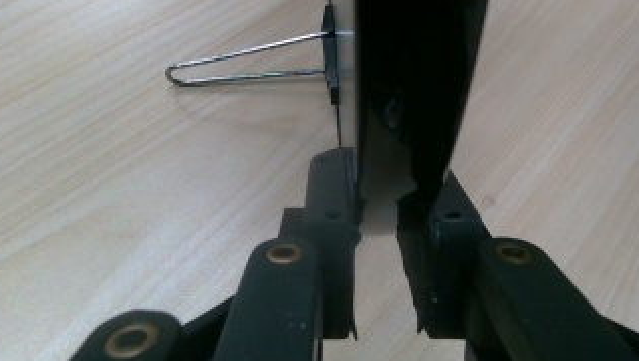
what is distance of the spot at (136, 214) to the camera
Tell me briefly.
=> 171 mm or so.
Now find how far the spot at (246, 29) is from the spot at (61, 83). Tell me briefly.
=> About 85 mm.
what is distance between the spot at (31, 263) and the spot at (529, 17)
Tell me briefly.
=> Around 270 mm.
